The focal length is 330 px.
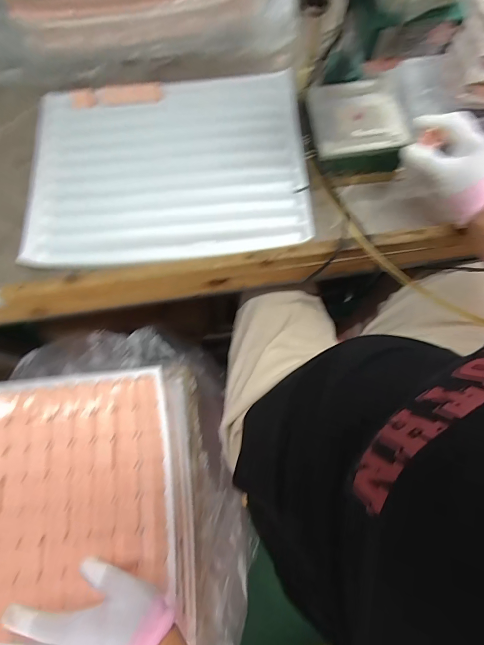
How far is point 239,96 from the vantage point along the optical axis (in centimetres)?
51.7

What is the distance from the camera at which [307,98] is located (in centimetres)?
47.5

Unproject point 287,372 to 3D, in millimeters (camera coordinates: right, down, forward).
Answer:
(61, 67, 442)

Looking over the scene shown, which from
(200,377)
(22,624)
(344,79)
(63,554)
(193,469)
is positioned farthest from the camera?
(200,377)

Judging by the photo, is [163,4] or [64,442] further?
[163,4]

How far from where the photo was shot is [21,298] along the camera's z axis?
427mm

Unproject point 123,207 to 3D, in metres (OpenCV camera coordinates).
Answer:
(-0.173, -0.167, 0.477)

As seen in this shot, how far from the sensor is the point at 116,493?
1.370 ft

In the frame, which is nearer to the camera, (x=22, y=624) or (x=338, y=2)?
(x=22, y=624)

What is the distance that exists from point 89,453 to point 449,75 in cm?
76.8

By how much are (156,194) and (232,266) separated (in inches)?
6.63

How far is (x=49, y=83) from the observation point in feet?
1.874

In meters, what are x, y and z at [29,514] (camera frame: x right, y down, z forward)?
(-0.270, 0.245, 0.416)

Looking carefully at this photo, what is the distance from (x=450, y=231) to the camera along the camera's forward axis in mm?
431

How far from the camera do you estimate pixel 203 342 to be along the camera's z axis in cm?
96.9

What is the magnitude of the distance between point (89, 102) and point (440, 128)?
0.513 m

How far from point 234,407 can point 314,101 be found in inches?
17.73

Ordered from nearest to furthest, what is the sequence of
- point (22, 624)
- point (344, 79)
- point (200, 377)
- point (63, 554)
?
point (22, 624) < point (63, 554) < point (344, 79) < point (200, 377)

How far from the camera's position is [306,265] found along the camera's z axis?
0.452m

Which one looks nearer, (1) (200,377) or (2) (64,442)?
(2) (64,442)

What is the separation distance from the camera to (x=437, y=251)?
1.529ft

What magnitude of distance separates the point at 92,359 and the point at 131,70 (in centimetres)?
50.4

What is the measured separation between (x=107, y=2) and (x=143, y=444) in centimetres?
64.8
